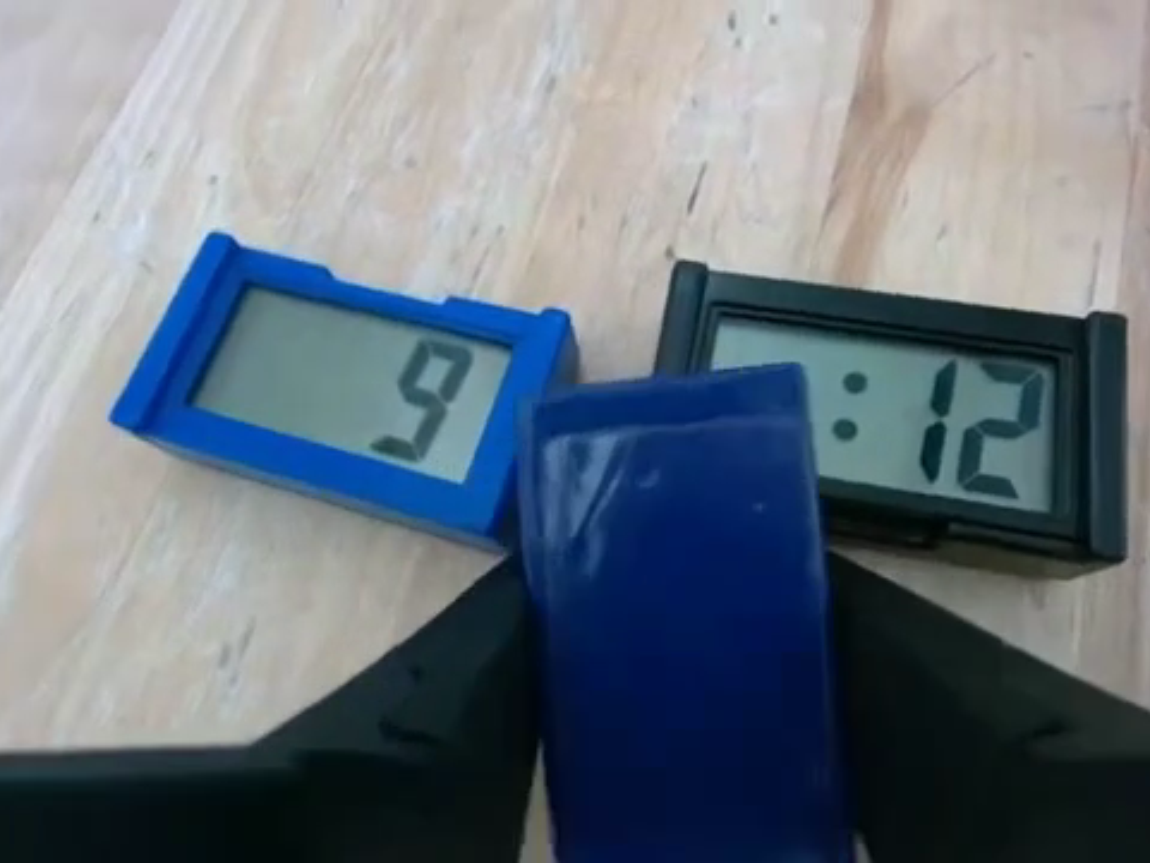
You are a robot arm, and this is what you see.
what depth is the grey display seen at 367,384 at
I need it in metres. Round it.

~0.12m

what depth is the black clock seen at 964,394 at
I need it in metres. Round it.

~0.11m

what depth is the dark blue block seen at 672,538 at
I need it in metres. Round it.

~0.09m

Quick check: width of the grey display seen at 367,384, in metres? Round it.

~0.02m

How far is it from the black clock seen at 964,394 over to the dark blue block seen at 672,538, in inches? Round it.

~2in

